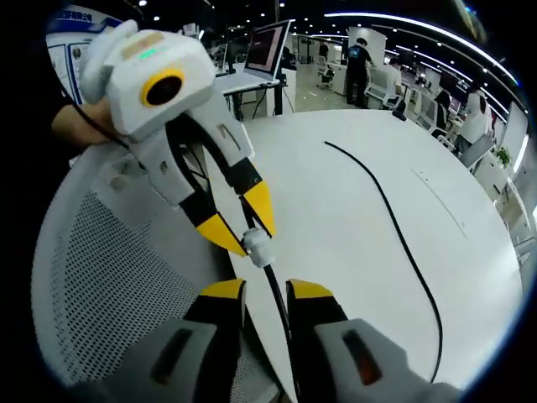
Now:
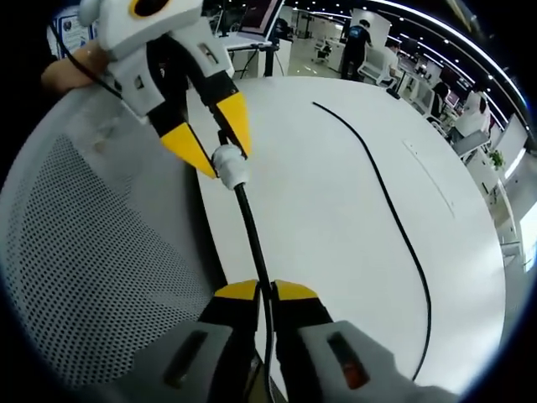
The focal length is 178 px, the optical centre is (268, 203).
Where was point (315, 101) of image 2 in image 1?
[327, 140]
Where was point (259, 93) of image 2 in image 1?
[271, 133]
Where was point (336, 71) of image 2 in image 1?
[341, 95]
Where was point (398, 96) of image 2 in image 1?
[404, 118]
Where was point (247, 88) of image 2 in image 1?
[259, 128]
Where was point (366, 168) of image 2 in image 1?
[377, 204]
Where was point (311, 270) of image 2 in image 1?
hidden
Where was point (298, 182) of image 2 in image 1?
[315, 226]
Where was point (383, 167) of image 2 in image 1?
[393, 200]
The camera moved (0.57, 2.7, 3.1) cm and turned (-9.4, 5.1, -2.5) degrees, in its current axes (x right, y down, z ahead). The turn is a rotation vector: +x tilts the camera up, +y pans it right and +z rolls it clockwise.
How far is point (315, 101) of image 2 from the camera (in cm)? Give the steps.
In image 1: (327, 140)
Lens distortion: too large to triangulate
Depth by eye: about 45.6 cm
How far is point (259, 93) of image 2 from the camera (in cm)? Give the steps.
In image 1: (271, 133)
Lens distortion: too large to triangulate
Depth by eye: about 45.0 cm
